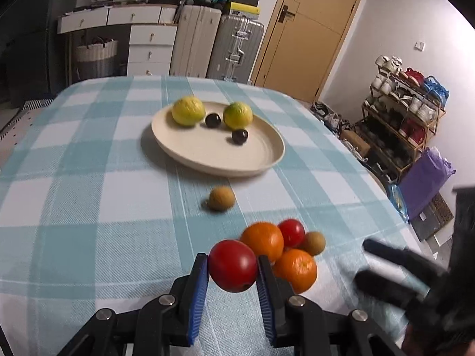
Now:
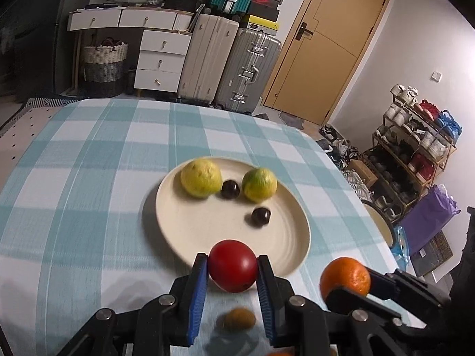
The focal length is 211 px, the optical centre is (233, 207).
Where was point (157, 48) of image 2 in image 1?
[145, 41]
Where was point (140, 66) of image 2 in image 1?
[131, 59]
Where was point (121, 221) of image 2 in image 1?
[124, 144]
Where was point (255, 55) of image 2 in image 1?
[240, 39]
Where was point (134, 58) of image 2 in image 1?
[124, 53]
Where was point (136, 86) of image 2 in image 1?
hidden
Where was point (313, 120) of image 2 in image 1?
[304, 99]
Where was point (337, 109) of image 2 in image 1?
[326, 86]
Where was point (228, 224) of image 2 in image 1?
[212, 144]
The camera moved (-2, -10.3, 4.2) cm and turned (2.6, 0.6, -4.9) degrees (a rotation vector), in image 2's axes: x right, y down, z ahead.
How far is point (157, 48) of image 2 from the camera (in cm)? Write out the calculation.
Same point in image 1: (145, 41)
Lens distortion: too large to triangulate
Depth by eye ~ 106.1 cm
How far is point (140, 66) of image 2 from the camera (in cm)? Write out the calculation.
Same point in image 1: (131, 59)
Lens distortion: too large to triangulate
Depth by eye ~ 113.7 cm
